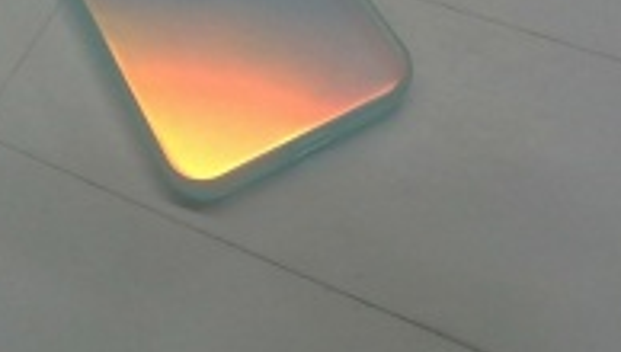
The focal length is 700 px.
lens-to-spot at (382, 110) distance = 20.0 centimeters
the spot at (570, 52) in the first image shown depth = 20.8 centimeters
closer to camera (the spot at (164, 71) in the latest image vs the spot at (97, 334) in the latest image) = The spot at (97, 334) in the latest image
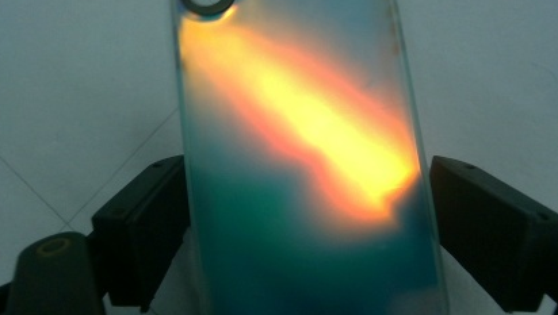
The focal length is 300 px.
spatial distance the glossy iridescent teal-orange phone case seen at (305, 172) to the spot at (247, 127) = 2.1 centimeters
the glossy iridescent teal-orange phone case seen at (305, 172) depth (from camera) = 8.4 centimeters
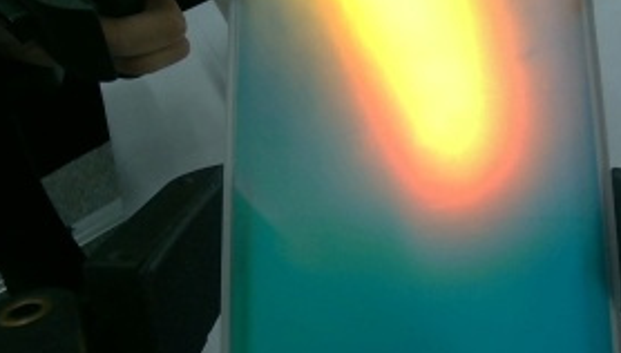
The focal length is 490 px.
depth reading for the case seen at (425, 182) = 7.5 centimeters
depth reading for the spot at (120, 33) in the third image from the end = 20.6 centimeters
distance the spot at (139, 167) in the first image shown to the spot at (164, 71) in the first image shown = 3.0 centimeters
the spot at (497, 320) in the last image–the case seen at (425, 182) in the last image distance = 2.4 centimeters
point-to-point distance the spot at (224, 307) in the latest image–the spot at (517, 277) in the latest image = 4.7 centimeters
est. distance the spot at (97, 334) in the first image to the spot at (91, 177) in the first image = 4.4 centimeters
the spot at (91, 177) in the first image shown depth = 19.0 centimeters
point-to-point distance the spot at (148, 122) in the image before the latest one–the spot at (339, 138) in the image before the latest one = 6.6 centimeters
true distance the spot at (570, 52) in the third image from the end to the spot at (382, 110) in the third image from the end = 5.7 centimeters
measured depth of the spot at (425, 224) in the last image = 7.4 centimeters
